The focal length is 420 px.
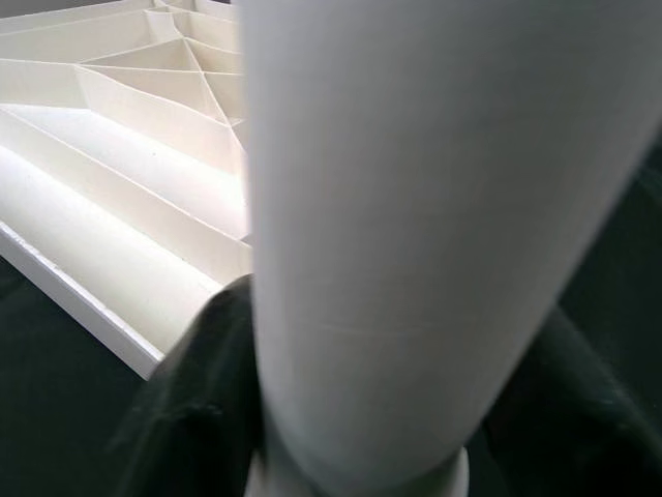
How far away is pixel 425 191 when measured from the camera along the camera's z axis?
51 millimetres

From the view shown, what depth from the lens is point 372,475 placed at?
0.194 feet

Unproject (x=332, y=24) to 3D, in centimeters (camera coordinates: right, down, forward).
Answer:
(0.0, -2.5, 4.7)

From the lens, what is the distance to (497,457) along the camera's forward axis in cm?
6.2

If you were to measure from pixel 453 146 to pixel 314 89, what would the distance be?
0.72 inches

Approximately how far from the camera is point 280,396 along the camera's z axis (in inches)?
2.39

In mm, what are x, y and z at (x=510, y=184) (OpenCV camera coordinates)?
(22, -7, 50)

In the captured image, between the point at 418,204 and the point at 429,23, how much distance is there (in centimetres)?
2.0

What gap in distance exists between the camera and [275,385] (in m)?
0.061

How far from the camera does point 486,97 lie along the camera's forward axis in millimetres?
46

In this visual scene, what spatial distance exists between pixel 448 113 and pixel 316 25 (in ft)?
0.060

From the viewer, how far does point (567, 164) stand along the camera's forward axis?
0.167 ft

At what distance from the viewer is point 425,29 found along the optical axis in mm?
44

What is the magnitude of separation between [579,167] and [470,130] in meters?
0.016

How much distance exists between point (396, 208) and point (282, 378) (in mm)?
28

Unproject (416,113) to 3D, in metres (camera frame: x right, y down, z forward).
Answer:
(0.010, -0.015, 0.048)

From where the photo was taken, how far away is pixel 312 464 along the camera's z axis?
6.0cm
